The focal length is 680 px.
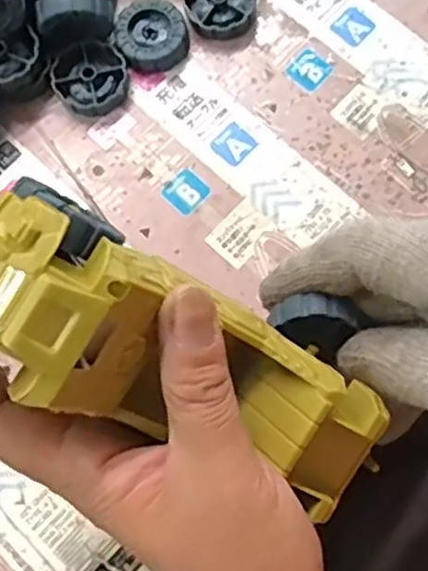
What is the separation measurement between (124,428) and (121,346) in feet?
0.135

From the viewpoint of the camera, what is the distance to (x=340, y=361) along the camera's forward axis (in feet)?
0.905

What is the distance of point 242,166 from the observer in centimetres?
35.9

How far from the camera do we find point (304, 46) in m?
0.372

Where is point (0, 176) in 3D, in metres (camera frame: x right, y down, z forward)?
(-0.111, -0.058, 0.368)

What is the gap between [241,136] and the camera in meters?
0.362

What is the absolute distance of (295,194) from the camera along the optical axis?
352mm

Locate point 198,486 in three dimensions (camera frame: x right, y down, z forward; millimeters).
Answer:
(-4, 63, 216)

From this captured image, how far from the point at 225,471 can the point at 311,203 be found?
0.176m

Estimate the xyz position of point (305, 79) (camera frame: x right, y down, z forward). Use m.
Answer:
(0.050, -0.112, 0.367)

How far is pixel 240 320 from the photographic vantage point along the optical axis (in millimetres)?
244

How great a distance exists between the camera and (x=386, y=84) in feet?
1.184

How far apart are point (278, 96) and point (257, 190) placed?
5.5cm

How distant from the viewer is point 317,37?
0.372 m

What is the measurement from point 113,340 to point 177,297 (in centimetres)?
2.3

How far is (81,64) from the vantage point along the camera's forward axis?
368 millimetres

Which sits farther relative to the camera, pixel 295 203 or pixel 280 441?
pixel 295 203

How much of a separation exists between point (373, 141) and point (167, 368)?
19.7 cm

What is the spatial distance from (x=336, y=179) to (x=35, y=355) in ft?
0.678
